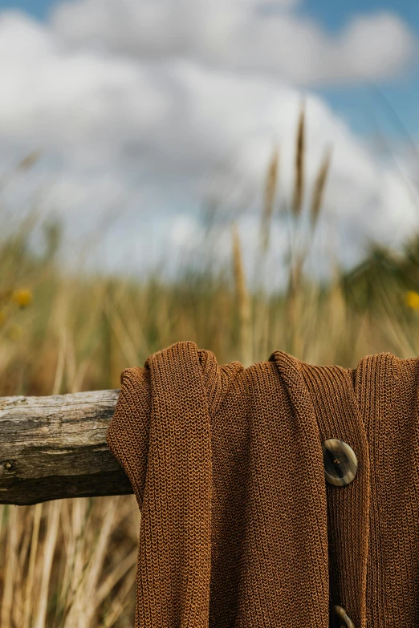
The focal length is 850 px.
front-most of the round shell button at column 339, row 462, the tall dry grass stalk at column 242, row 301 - The round shell button.
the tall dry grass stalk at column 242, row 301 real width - 1 centimeter.
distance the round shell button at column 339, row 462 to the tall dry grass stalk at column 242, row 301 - 33 centimeters.
